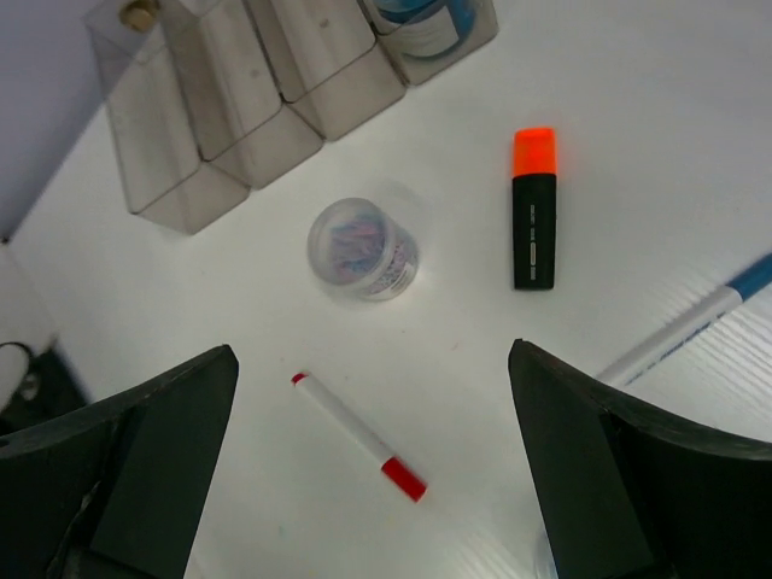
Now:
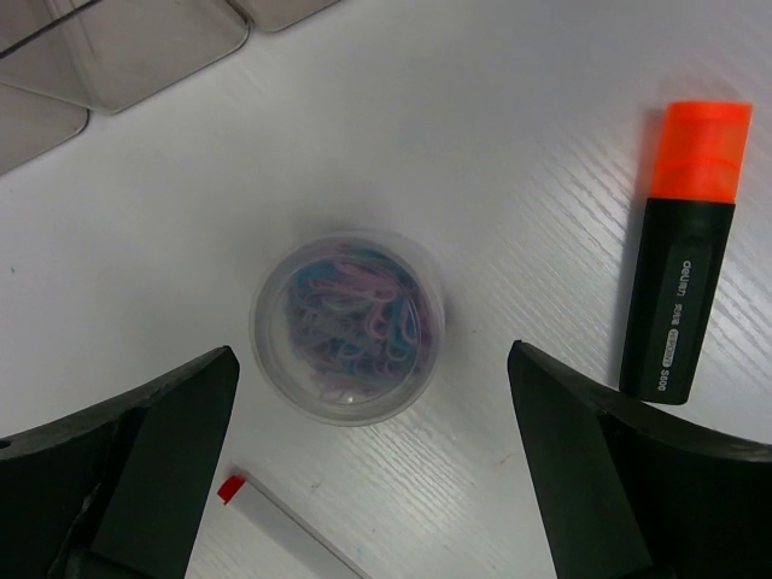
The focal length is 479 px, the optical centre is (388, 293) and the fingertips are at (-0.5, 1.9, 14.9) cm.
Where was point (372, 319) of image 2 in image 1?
[366, 245]
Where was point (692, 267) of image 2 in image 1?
[537, 207]
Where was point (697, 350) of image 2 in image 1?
[552, 255]
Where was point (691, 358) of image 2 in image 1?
[550, 260]
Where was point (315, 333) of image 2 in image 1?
[340, 257]
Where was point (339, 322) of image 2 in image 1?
[351, 249]
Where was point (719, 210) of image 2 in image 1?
[548, 178]
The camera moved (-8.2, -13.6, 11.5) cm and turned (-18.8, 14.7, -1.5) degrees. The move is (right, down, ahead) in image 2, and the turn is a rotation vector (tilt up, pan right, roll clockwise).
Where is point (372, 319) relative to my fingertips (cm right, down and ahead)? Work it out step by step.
Same point in image 1: (366, 245)
Lens distortion: small
Without the rotation = (366, 245) rotated by (18.8, -14.7, 1.5) degrees = (233, 64)
Disparity in y = 64 − 319 = -255 px
Pixels from centre = 64 − 293 = -229 px
Depth = (focal length × move down − pixels from centre × move ahead) / disparity = (479 × (-13.6) − (-229) × 11.5) / (-255) = (-6514.4 − (-2633.5)) / (-255) = -3880.9 / (-255) = 15.2 cm
Right of the camera = (x − centre x) × depth / focal length = (372 − 388) × 15.2 / 479 = -0.5 cm
Down from the camera = (y − centre y) × depth / focal length = (319 − 293) × 15.2 / 479 = 0.8 cm
Offset = (right, down, depth) − fingertips = (-0.5, 0.8, 15.2) − (-0.5, 1.9, 14.9) = (0.0, -1.1, 0.3) cm
Between the fingers? maybe
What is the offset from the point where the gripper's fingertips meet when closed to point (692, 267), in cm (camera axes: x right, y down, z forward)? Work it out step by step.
Same point in image 1: (537, 207)
Lens distortion: small
Without the rotation = (537, 207) rotated by (18.8, -14.7, 1.5) degrees = (423, 39)
Disparity in x = 423 − 692 = -269 px
Pixels from centre = 423 − 388 = 35 px
Depth = (focal length × move right − pixels from centre × move ahead) / disparity = (479 × (-8.2) − 35 × 11.5) / (-269) = (-3927.8 − 402.5) / (-269) = -4330.3 / (-269) = 16.1 cm
Right of the camera ≈ 10.4 cm
Down from the camera ≈ -0.9 cm
Offset = (right, down, depth) − fingertips = (10.4, -0.9, 16.1) − (-0.5, 1.9, 14.9) = (10.9, -2.8, 1.2) cm
Between the fingers? no
